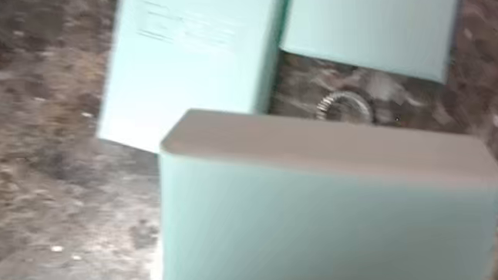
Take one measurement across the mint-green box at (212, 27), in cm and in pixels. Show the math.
Actual size ≈ 5.3 cm
Edge pixels: (117, 12), (276, 38)
Size in pixels = √((276 - 117)² + (38 - 12)²) = 161 px
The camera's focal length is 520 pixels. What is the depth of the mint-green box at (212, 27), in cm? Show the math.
Depth = focal length × actual size / size in pixels = 520 × 5.3 / 161 = 17.1 cm
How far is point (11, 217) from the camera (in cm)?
21.0
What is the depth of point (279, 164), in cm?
7.8
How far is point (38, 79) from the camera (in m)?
0.20
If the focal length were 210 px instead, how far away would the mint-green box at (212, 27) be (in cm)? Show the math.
Depth = focal length × actual size / size in pixels = 210 × 5.3 / 161 = 6.9 cm
